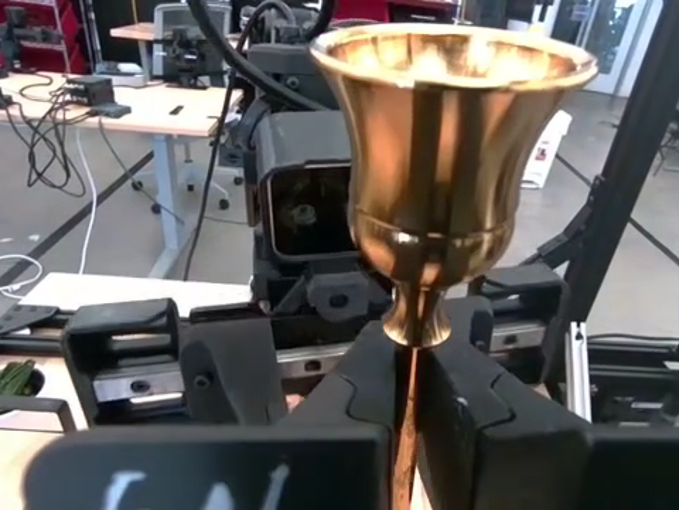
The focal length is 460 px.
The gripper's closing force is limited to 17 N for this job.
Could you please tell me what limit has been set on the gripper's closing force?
17 N
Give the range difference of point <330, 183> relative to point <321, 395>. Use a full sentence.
Measured from the camera, point <330, 183> sits behind point <321, 395> by 0.102 m.
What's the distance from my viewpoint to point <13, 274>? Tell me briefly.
The image puts point <13, 274> at a depth of 2.225 m.
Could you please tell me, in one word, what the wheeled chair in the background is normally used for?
Sitting
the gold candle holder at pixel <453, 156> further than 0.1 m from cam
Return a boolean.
False
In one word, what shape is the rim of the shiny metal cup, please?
Round
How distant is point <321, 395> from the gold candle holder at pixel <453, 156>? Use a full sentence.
Going straight from the gold candle holder at pixel <453, 156> to point <321, 395> covers 0.040 m.
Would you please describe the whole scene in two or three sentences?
A shiny gold-coloured, cup-shaped metal object is held upright by a dark gripper in the foreground. Behind it are black mechanical parts, rails and cables that look like robotic equipment. The background shows a workshop or lab with a grey floor, a light wooden-topped table with loose cables on it, and a wheeled chair.
